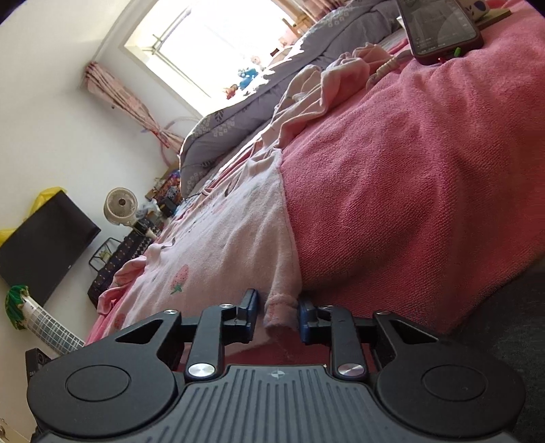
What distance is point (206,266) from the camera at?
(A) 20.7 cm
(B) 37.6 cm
(A)
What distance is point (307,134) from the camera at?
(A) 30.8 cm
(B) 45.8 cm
(A)
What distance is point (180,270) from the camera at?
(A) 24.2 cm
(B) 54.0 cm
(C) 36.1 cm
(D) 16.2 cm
(A)
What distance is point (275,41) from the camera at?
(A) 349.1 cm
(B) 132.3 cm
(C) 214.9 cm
(C)
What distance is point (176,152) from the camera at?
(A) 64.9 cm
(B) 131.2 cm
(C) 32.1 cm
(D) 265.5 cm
(D)
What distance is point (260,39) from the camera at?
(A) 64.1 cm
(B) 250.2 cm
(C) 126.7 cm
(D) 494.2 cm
(B)
